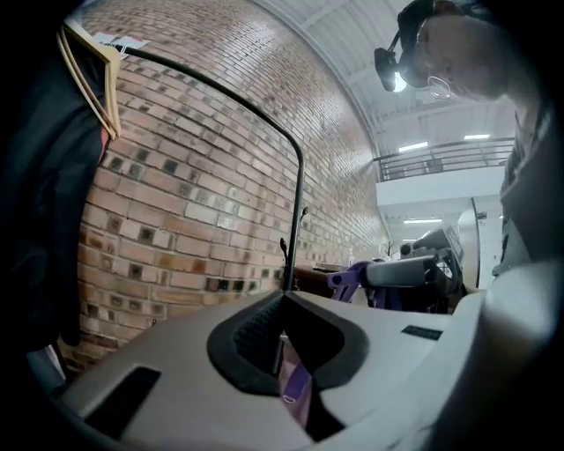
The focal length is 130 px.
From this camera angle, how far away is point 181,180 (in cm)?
39.0

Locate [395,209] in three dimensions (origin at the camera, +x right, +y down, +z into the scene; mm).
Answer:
(3116, -448, 3057)

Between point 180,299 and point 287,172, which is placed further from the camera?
point 287,172

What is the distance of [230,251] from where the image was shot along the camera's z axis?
0.51 meters

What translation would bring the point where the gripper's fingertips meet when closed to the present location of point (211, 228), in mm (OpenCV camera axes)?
(-274, -41, 353)

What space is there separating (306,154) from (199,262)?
3.043 feet

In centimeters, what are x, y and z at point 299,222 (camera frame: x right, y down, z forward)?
(5.3, -0.9, 43.5)

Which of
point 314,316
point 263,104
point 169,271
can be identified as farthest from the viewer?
point 263,104

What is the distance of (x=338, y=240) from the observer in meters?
1.21

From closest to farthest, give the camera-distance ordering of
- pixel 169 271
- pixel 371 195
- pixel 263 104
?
pixel 169 271 < pixel 263 104 < pixel 371 195

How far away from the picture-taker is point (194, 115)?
39.4cm

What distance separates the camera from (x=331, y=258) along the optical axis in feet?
3.63

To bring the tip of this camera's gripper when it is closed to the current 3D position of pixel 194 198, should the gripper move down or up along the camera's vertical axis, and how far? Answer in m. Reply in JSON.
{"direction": "up", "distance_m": 0.149}

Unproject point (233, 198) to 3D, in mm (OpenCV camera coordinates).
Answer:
(-207, -110, 525)

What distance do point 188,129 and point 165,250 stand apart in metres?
0.46

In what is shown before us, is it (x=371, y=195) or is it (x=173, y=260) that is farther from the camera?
(x=371, y=195)

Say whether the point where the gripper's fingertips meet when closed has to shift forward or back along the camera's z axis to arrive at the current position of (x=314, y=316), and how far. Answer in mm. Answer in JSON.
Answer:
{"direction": "back", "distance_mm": 37}

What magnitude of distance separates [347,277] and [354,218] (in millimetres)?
1654

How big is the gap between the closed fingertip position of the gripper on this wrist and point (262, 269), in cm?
53.3

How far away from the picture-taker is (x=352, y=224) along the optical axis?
1497 millimetres

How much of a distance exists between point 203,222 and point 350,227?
1.48 meters

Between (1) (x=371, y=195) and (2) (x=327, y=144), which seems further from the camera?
(1) (x=371, y=195)

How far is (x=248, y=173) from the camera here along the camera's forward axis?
57.8cm

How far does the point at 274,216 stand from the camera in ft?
2.21

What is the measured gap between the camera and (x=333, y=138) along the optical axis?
4.210 feet

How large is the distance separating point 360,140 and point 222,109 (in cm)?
308.2

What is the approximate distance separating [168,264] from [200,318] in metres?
0.45
